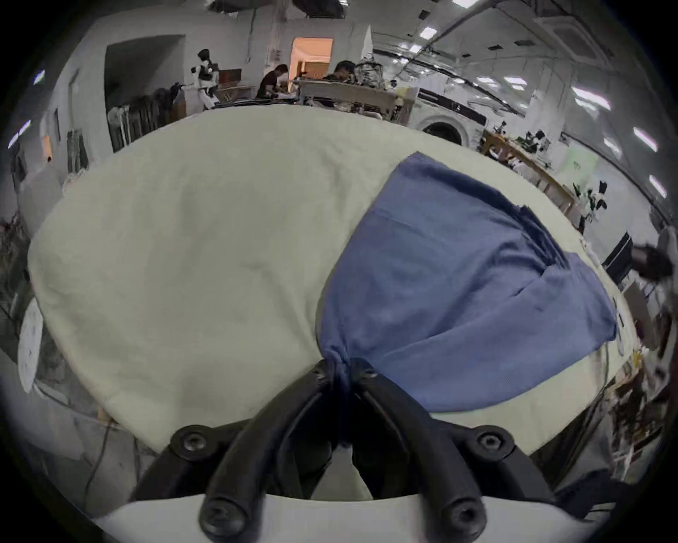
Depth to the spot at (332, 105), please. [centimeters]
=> 156.5 cm.
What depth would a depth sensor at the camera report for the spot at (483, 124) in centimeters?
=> 97.6 cm.
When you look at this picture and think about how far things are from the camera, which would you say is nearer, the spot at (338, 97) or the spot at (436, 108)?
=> The spot at (436, 108).
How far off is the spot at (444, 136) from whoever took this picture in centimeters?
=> 118.4 cm.
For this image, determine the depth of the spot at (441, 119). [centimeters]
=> 106.1 cm.
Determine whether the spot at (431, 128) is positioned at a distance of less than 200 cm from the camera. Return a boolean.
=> True
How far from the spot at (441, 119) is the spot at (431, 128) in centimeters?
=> 10.9 cm.
